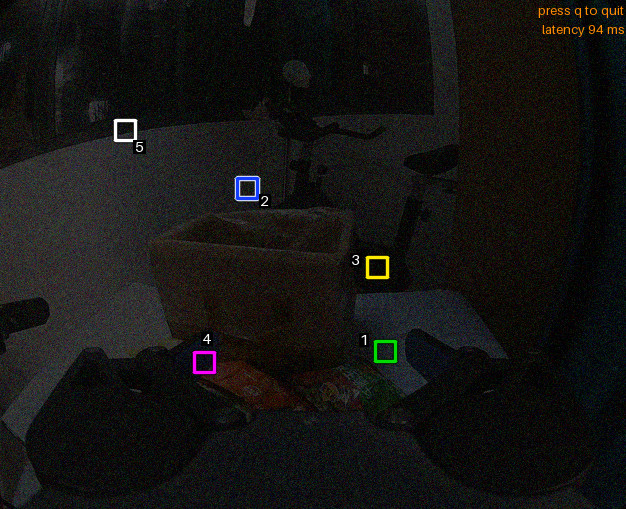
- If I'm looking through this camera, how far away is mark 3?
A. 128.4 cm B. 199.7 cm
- A
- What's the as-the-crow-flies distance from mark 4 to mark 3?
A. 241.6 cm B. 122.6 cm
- B
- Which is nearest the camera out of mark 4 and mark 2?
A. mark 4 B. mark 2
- A
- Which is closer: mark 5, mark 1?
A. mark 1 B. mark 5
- A
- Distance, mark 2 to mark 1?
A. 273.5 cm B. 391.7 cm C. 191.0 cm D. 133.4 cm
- D
